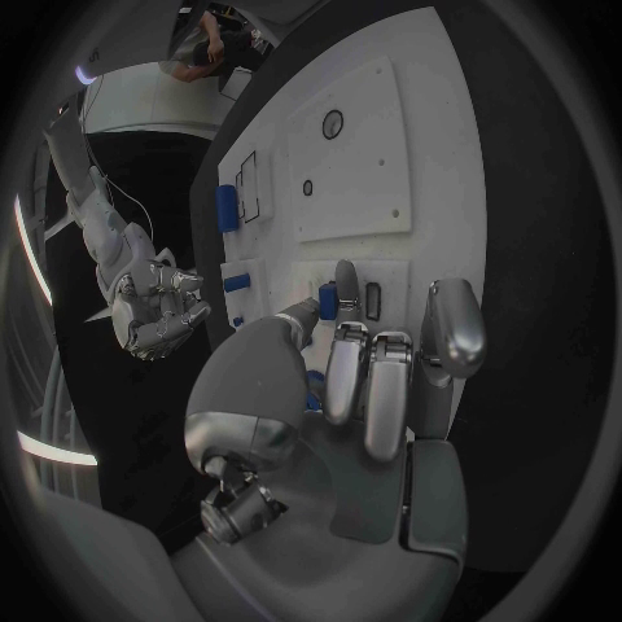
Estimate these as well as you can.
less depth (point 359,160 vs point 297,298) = point 359,160
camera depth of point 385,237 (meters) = 0.117
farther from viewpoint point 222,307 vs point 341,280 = point 222,307
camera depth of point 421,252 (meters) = 0.102
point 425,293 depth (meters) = 0.106
